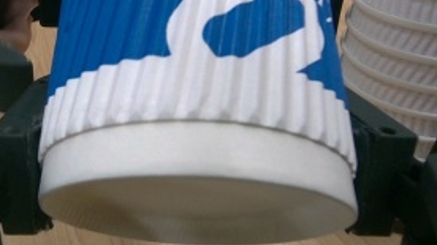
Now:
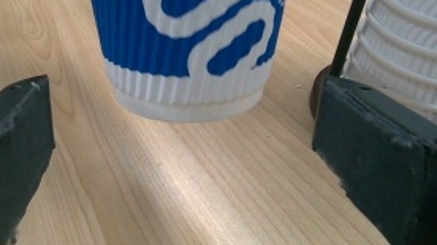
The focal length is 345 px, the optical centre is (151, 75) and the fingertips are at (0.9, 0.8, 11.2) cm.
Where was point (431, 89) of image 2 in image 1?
[413, 93]
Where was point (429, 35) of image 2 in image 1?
[407, 38]
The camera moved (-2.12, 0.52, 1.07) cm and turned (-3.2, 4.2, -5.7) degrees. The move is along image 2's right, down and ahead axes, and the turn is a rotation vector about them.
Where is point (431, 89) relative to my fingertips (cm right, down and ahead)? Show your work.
Same point in image 1: (413, 93)
Lens distortion: small
Corrected for the turn = (413, 93) rotated by (3.2, -4.2, 5.7) degrees = (373, 97)
Disparity in x = 373 - 431 = -58 px
Pixels from centre = 373 - 151 = 222 px
Depth = (focal length * move right - pixels from centre * move ahead) / disparity = (345 * (-2.12) - 222 * 1.07) / (-58) = (-731.4 - 237.54) / (-58) = -968.94 / (-58) = 16.7 cm
Right of the camera = (x - centre x) * depth / focal length = (431 - 151) * 16.7 / 345 = 13.6 cm
Down from the camera = (y - centre y) * depth / focal length = (89 - 75) * 16.7 / 345 = 0.7 cm
Offset = (right, down, depth) - fingertips = (13.6, 0.7, 16.7) - (0.9, 0.8, 11.2) = (12.7, -0.1, 5.5) cm
Between the fingers? no
